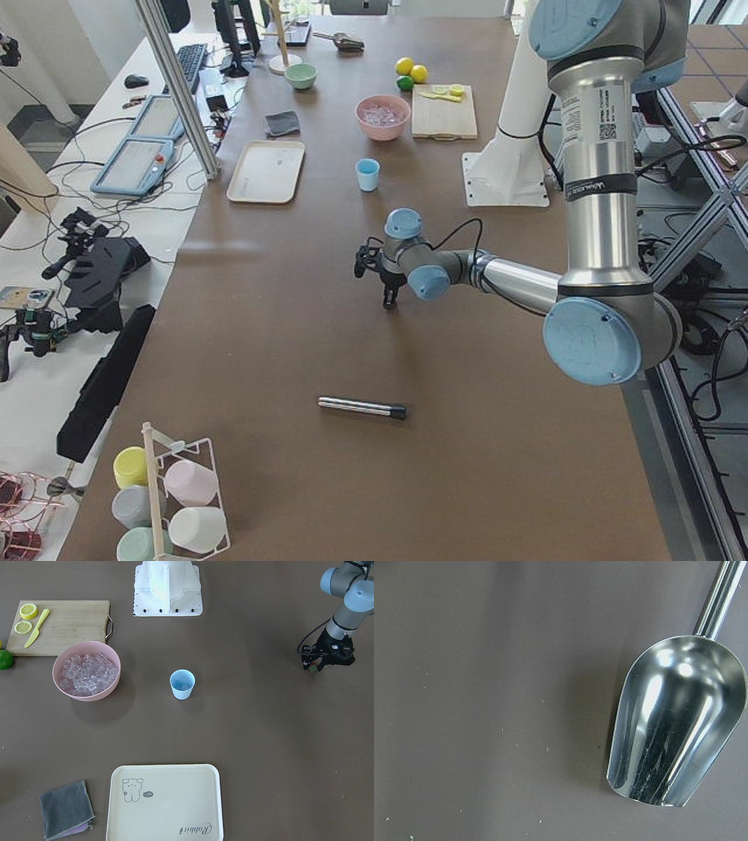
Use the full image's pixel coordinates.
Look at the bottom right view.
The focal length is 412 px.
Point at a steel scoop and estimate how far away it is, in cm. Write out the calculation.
Pixel: (680, 720)
Edge pixels: (660, 641), (747, 697)
Span in pixels = sqrt((747 - 660)**2 + (697 - 641)**2) = 103 px
Actual span ~ 8.1 cm
Depth = focal length * actual span / span in pixels = 412 * 8.1 / 103 = 32.4 cm
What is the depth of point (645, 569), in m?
0.37
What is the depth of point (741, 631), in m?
0.36
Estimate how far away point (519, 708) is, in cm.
36.3
